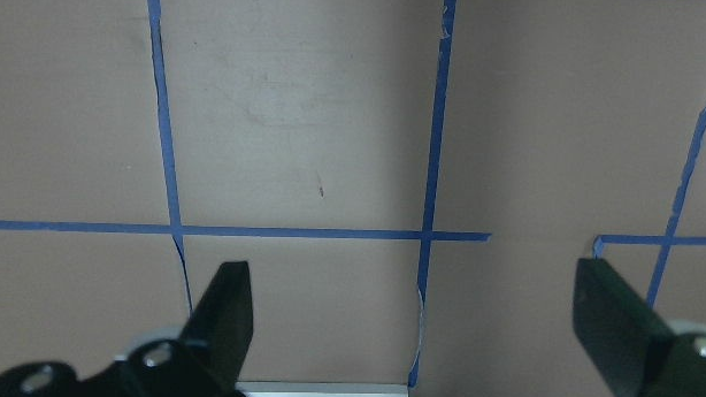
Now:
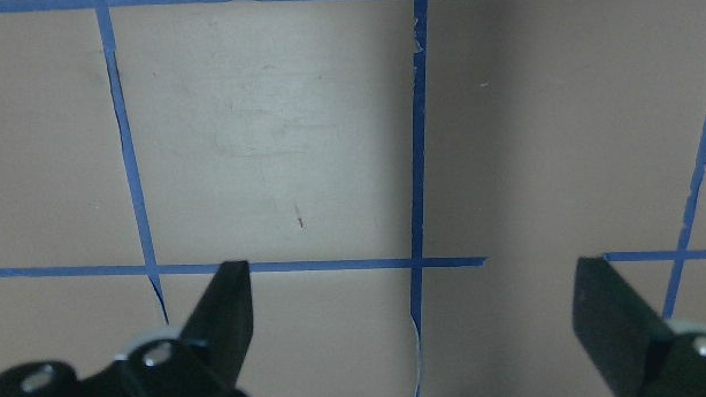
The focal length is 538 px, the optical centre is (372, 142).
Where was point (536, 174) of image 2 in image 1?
[543, 158]
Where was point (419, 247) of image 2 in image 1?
[429, 221]
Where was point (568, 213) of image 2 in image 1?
[569, 196]
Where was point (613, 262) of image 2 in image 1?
[606, 244]
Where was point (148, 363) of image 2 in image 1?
on the gripper
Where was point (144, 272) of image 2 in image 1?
[168, 231]
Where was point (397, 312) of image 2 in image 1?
[404, 281]
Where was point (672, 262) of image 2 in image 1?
[659, 247]
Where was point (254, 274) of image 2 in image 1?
[273, 239]
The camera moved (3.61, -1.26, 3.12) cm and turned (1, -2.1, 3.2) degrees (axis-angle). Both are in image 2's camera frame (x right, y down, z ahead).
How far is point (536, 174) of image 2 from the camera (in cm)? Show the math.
Same point in image 1: (543, 158)
Lens distortion: small
Without the rotation = (543, 158) rotated by (-1, 2.1, -3.2) degrees = (566, 157)
Parallax in x = 566 − 536 = 30 px
Pixels from centre = 566 − 372 = 194 px
Depth = (focal length × move right − pixels from centre × move ahead) ÷ parallax = (538 × 3.61 − 194 × 3.12) ÷ 30 = (1942.18 − 605.28) ÷ 30 = 1336.9 ÷ 30 = 44.6 cm
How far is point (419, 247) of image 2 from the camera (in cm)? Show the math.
Same point in image 1: (429, 221)
Lens distortion: small
Without the rotation = (429, 221) rotated by (-1, 2.1, -3.2) degrees = (454, 227)
Parallax in x = 454 − 419 = 35 px
Pixels from centre = 454 − 372 = 82 px
Depth = (focal length × move right − pixels from centre × move ahead) ÷ parallax = (538 × 3.61 − 82 × 3.12) ÷ 35 = (1942.18 − 255.84) ÷ 35 = 1686.34 ÷ 35 = 48.2 cm
